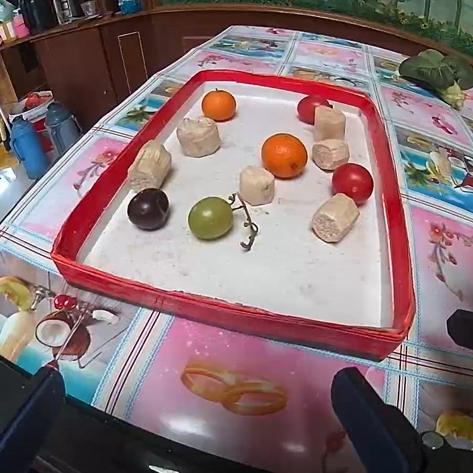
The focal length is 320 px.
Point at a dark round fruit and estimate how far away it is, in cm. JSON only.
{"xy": [150, 204], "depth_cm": 20.2}
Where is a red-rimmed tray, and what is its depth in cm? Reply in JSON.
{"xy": [94, 230], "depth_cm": 21.4}
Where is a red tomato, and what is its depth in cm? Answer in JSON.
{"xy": [351, 178], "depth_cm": 19.8}
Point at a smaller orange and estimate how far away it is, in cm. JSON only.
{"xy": [217, 105], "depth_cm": 28.1}
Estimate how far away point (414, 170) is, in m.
0.245
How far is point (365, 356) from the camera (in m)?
0.150
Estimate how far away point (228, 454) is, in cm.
13.3
